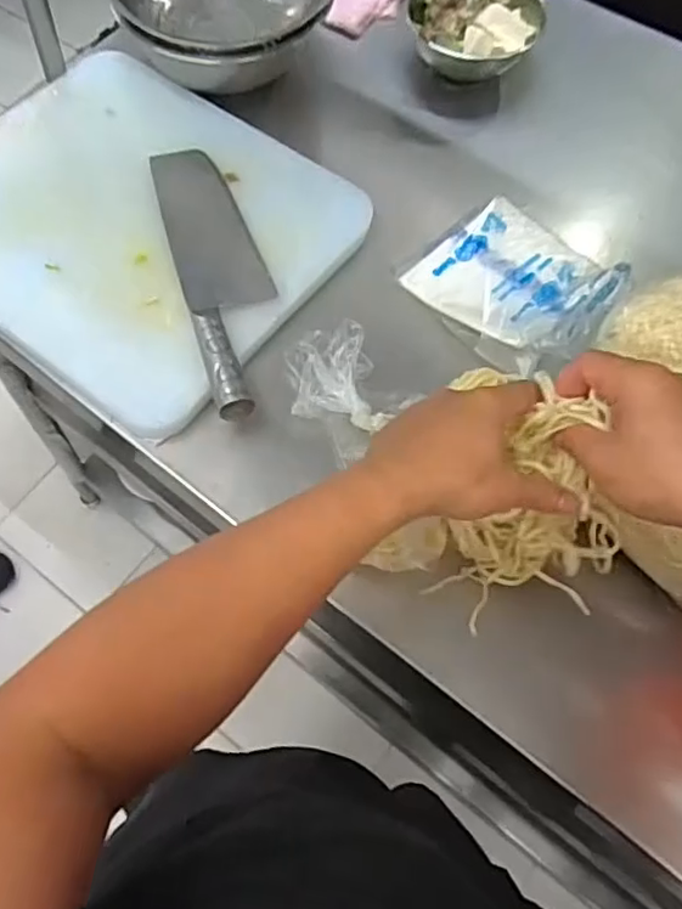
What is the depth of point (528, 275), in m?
0.649
